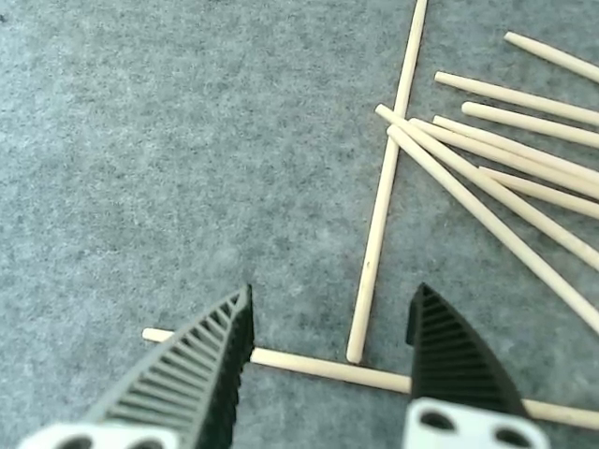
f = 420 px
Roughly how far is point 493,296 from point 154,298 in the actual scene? Measured point to point, point 493,296 and point 154,298 are 14.0 cm apart.
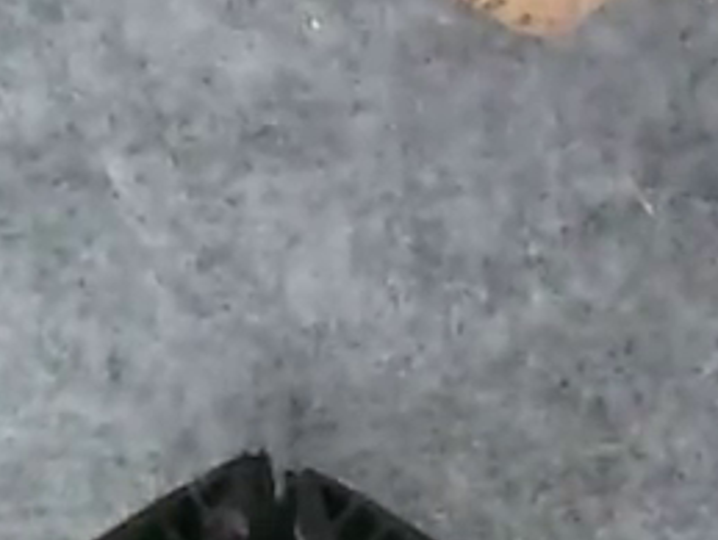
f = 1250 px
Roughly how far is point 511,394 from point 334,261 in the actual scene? Measured point to point, point 511,394 and point 334,261 are 2.5 cm apart.
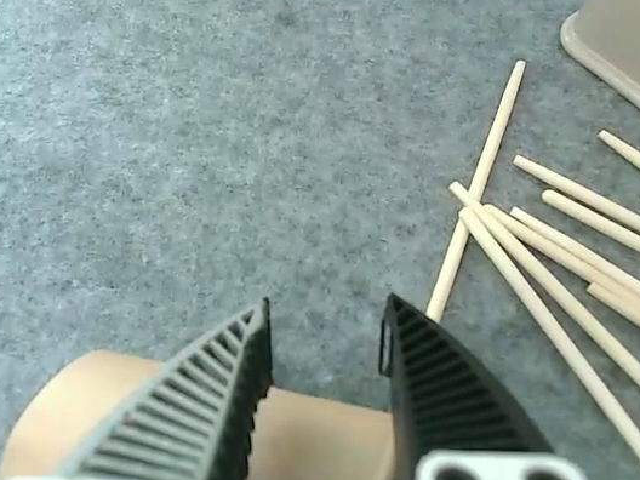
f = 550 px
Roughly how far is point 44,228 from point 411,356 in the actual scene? Measured point to point, point 44,228 and point 411,356 are 16.3 cm apart.
